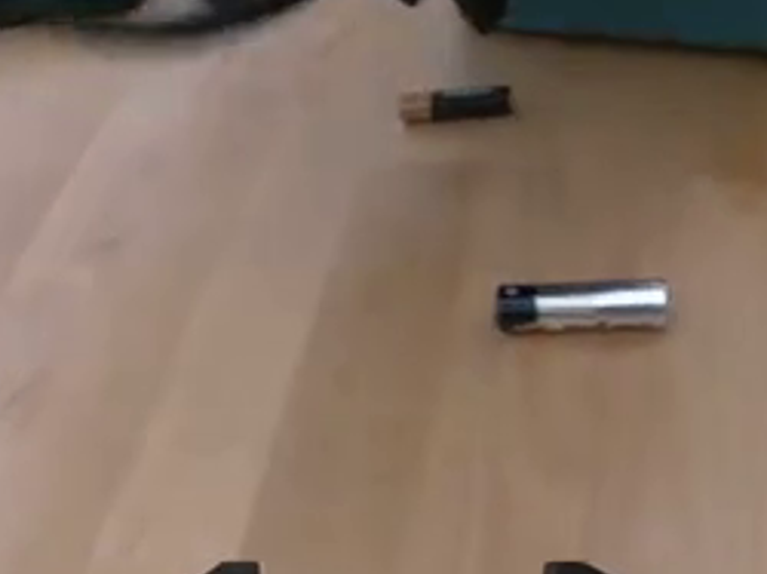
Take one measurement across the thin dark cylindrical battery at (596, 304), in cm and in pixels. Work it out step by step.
Actual size ≈ 4.9 cm
Endpoints: (495, 309), (669, 302)
Size in the image = √((669 - 495)² + (309 - 302)²) = 174 px
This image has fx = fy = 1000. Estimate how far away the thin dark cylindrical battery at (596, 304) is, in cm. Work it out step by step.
Depth = focal length × actual size / size in the image = 1000 × 4.9 / 174 = 28.2 cm
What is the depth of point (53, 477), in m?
0.321
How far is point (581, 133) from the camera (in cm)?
35.3
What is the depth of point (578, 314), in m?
0.288
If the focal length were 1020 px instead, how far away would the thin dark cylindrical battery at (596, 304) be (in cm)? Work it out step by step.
Depth = focal length × actual size / size in the image = 1020 × 4.9 / 174 = 28.7 cm
